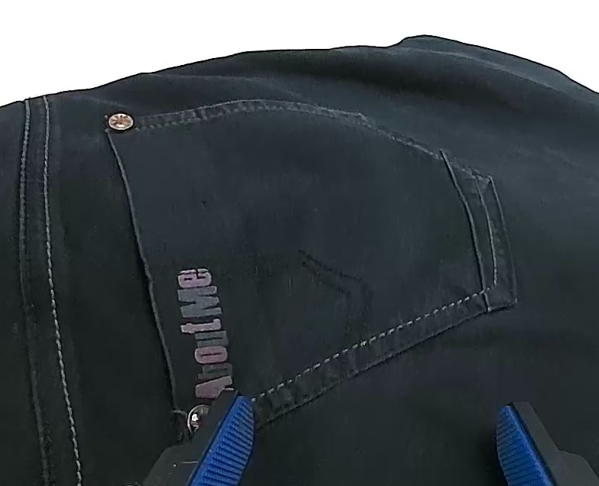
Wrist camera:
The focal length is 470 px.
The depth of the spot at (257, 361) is 14 cm.
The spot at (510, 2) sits 64 cm from the camera.
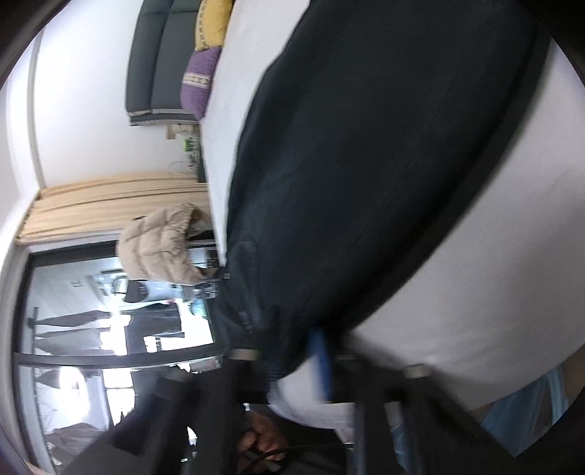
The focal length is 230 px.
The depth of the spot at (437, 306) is 7 cm.
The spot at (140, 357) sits 102 cm from the camera.
